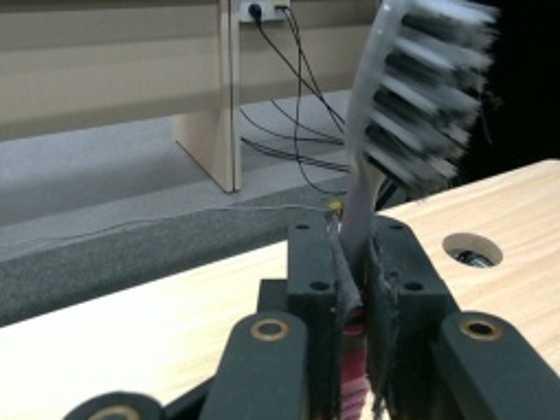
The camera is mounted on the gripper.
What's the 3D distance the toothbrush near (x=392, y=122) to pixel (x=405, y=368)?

0.043 m

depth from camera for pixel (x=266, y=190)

1.746 m

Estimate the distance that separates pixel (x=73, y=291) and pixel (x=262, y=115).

1.136 m

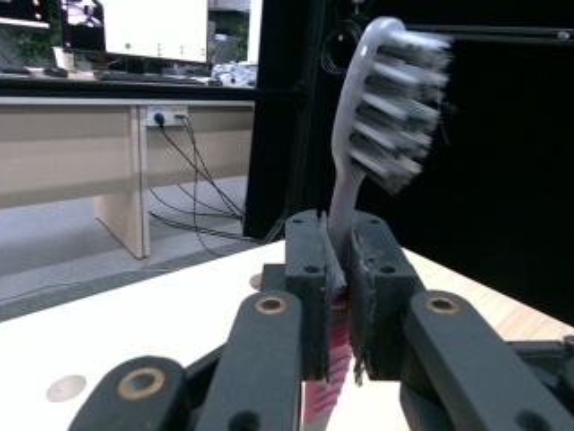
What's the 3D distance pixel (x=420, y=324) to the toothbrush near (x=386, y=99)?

0.046 m

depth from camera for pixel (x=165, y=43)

1.698 m

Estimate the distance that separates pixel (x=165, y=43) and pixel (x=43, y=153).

0.711 m

